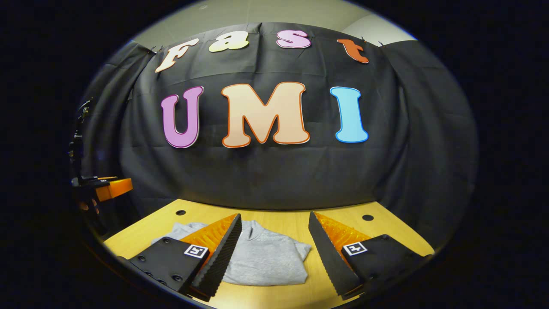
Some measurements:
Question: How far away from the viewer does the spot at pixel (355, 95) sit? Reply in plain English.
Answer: 21.2 inches from the camera.

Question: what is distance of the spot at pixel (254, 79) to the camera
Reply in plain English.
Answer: 21.7 inches.

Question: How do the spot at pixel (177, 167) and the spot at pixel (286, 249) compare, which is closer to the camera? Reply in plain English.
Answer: The spot at pixel (286, 249) is the nearer one.

